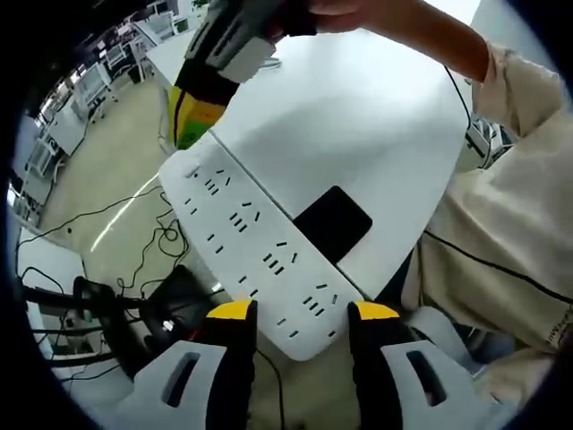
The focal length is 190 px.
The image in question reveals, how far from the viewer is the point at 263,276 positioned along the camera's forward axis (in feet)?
0.42

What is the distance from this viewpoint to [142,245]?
813 millimetres

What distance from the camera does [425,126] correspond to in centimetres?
22.8

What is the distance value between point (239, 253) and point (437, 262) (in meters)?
0.34

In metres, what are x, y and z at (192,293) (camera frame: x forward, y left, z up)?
(0.727, 0.505, -0.369)

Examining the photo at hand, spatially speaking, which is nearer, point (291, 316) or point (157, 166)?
point (291, 316)

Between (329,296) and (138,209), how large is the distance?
1.31 meters

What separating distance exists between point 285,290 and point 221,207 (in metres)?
0.08

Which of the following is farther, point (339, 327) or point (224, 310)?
point (339, 327)

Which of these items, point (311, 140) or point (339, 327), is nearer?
point (339, 327)

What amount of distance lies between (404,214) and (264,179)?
0.14m

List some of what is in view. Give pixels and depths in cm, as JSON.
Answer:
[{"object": "white table", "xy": [358, 125], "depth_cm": 20.6}, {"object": "power strip", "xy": [255, 246], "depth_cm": 13.5}]

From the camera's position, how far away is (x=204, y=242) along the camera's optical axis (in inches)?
5.33

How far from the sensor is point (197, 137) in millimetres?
115

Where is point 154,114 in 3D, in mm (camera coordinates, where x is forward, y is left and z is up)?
(1064, 1228, 854)

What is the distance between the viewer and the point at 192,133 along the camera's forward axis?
10.7 centimetres

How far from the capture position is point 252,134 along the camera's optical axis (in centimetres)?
18.8

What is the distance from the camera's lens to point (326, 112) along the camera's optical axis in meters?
0.21
